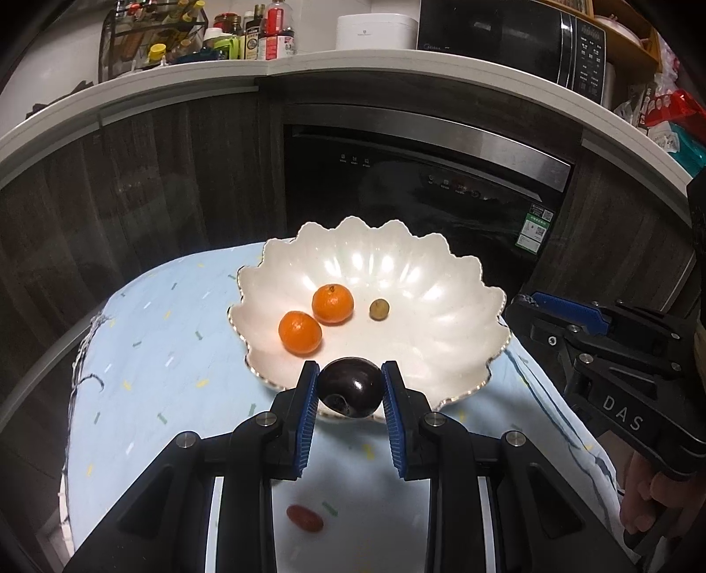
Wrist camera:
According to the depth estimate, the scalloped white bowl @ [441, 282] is 331 mm from the camera.
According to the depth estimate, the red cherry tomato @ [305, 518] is 150 mm from the camera.
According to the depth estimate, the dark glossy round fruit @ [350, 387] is 103 mm from the camera.
